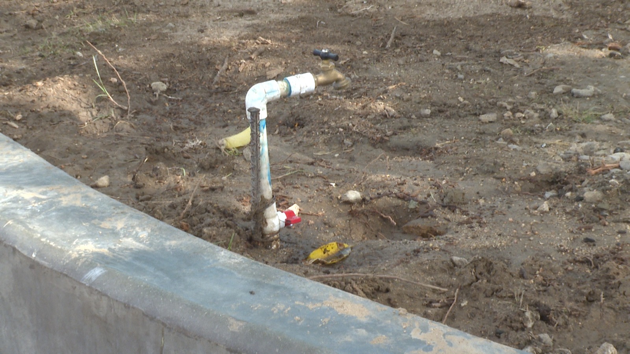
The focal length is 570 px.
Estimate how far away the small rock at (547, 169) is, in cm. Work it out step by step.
Edge pixels: (535, 168), (555, 167)
Actual size ≈ 11.6 cm
Apparent size = √((555 - 535)² + (168 - 167)²) = 20 px
Depth = focal length × actual size / apparent size = 570 × 11.6 / 20 = 330.6 cm
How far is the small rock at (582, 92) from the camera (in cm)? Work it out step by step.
Edge pixels: (571, 94), (594, 90)
Actual size ≈ 17.6 cm
Apparent size = √((594 - 571)² + (94 - 90)²) = 23 px
Depth = focal length × actual size / apparent size = 570 × 17.6 / 23 = 436.2 cm
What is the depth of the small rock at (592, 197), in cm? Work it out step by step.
Edge pixels: (583, 196), (603, 196)
Actual size ≈ 10.3 cm
Apparent size = 603 - 583 = 20 px
Depth = focal length × actual size / apparent size = 570 × 10.3 / 20 = 293.6 cm
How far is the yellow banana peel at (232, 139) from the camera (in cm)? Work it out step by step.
Edge pixels: (219, 147), (250, 134)
Actual size ≈ 23.0 cm
Apparent size = √((250 - 219)² + (147 - 134)²) = 34 px
Depth = focal length × actual size / apparent size = 570 × 23.0 / 34 = 385.6 cm
